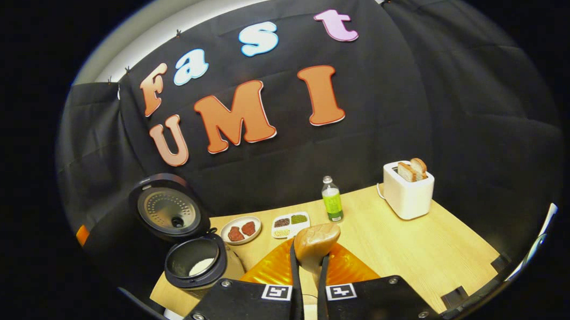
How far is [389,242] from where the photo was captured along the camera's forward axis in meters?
0.388

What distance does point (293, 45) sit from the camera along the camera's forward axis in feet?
2.093

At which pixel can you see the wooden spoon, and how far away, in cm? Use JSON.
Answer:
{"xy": [313, 240], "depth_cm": 10.2}

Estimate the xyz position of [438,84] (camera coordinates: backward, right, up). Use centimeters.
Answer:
(-48.7, 71.9, 42.7)

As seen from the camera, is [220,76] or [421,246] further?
[220,76]

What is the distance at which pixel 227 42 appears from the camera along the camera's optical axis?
65.2 cm

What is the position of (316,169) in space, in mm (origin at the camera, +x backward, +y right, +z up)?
(-823, 156, -51)

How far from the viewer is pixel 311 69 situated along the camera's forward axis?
26.42 inches

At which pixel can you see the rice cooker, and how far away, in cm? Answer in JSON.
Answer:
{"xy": [195, 265], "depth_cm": 41.7}

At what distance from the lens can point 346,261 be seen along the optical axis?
0.090 metres

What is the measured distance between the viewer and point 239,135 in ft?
2.629

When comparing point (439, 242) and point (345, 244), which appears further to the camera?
point (345, 244)

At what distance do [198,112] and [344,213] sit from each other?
0.885m

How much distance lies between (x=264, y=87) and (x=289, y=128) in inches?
9.99

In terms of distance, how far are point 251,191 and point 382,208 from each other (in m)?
0.657

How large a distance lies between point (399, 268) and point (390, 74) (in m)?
0.901

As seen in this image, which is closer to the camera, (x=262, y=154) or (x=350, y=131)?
(x=350, y=131)

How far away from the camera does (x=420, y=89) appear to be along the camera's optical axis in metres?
0.601

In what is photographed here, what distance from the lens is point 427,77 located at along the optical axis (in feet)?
1.750
